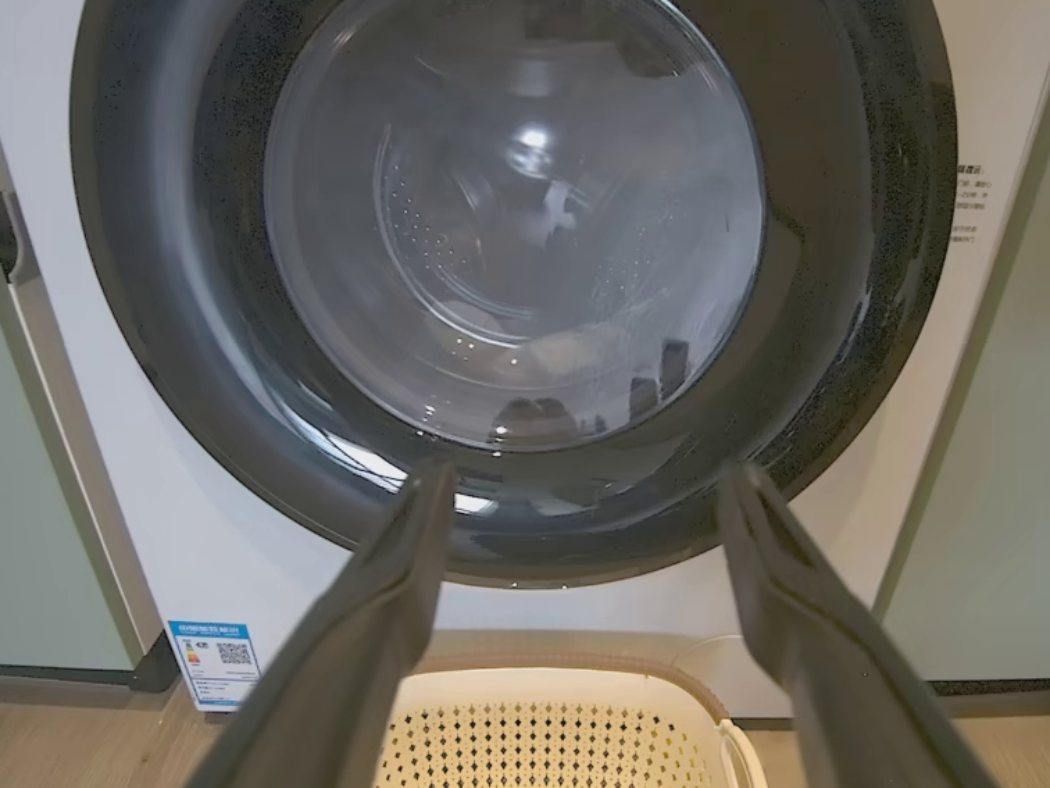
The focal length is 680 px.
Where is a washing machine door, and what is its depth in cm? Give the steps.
Location: (147, 245)
Edges: (88, 243), (943, 243)
Apparent size = 943 − 88 = 855 px
True size ≈ 46.8 cm
Distance = focal length × true size ÷ apparent size = 680 × 46.8 ÷ 855 = 37.2 cm
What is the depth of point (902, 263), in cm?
37.5
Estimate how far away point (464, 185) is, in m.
0.41
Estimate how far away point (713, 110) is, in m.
0.37
